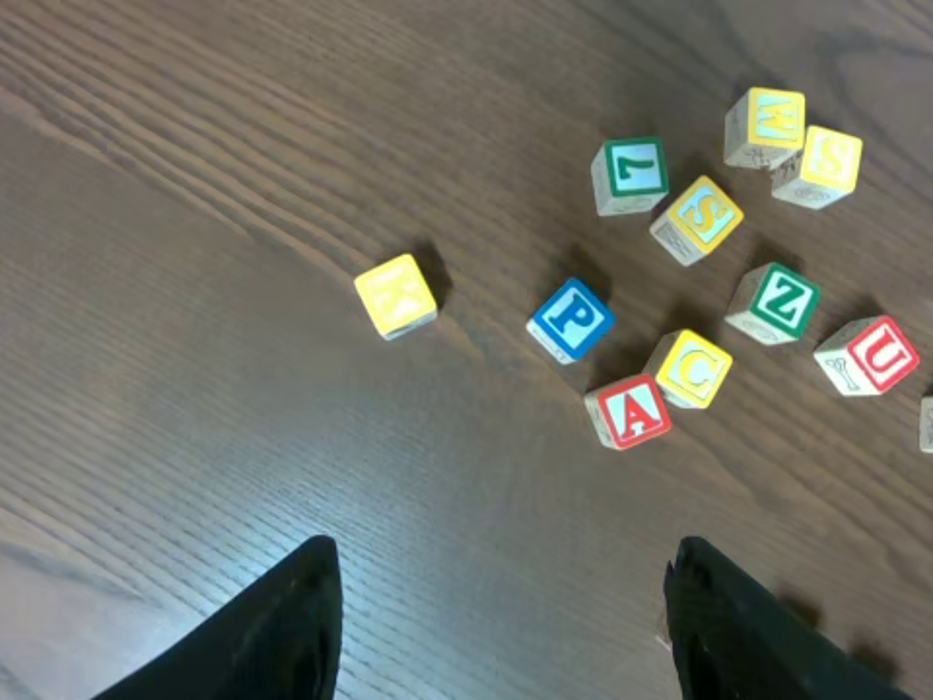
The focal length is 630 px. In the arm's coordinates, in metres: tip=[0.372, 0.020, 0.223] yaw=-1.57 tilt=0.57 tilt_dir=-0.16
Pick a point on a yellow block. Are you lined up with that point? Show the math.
Yellow block: at (393, 292)
Spot straight below the gripper: (452, 465)
Error right in the picture ≈ -0.030 m
Error up in the picture ≈ 0.083 m
Picture right, in the arm's axes = (cos(yaw), sin(yaw)) = (cos(-1.57), sin(-1.57)) = (0.001, -1.000)
Picture up, in the arm's axes = (-sin(yaw), cos(yaw)) = (1.000, 0.001)
Move = error right × picture right + error up × picture up = -0.030 × (0.001, -1.000) + 0.083 × (1.000, 0.001) = (0.083, 0.030) m
Goal = tip + move = (0.372, 0.020) + (0.083, 0.030) = (0.455, 0.050) m
Distance to move = √(0.083² + 0.030²) = 0.088 m
Lined up (within 0.02 m)? 0.088 ≥ 0.02, so no
